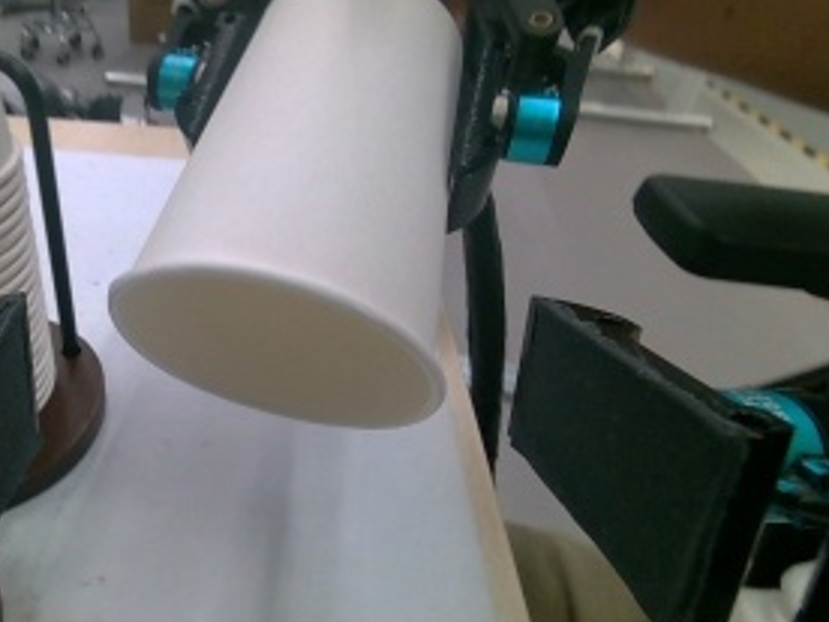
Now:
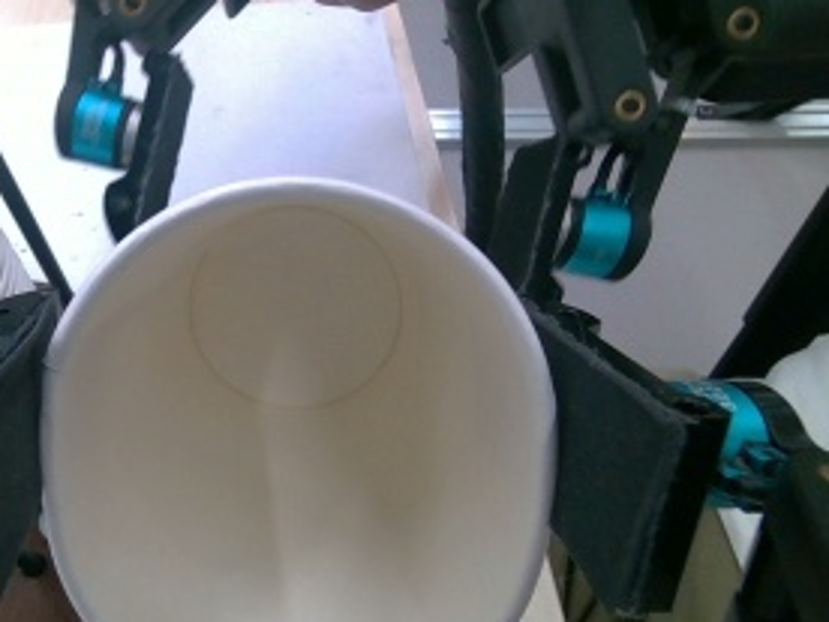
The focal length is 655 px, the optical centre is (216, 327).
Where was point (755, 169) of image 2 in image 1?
hidden
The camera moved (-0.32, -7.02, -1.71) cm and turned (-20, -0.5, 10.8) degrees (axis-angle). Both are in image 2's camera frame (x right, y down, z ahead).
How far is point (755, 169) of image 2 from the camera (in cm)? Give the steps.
Same point in image 1: hidden, so can't triangulate
Estimated depth ≈ 120.7 cm
